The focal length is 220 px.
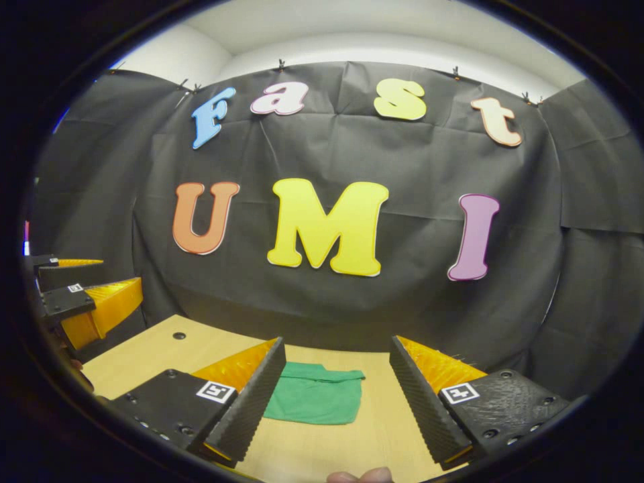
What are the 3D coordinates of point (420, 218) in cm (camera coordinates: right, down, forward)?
(22.4, -6.2, 45.2)

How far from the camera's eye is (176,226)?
559 mm

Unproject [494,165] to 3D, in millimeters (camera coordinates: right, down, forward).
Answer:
(446, -235, 393)

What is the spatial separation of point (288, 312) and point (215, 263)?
25.7cm

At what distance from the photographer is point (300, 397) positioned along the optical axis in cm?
33.1

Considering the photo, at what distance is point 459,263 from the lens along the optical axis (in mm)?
450

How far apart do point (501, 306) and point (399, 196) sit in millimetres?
485

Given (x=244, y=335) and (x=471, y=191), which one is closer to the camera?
(x=471, y=191)

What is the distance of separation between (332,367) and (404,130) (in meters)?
0.703

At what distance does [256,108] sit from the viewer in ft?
1.590

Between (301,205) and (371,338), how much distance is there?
43.9 centimetres

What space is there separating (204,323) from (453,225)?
0.818 m

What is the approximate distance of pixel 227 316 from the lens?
579 millimetres

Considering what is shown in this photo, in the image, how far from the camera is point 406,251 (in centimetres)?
46.5

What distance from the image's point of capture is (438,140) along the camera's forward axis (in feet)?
1.392

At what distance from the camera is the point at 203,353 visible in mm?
439

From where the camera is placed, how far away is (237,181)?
1.698ft

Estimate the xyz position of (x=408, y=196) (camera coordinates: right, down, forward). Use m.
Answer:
(0.195, -0.119, 0.452)
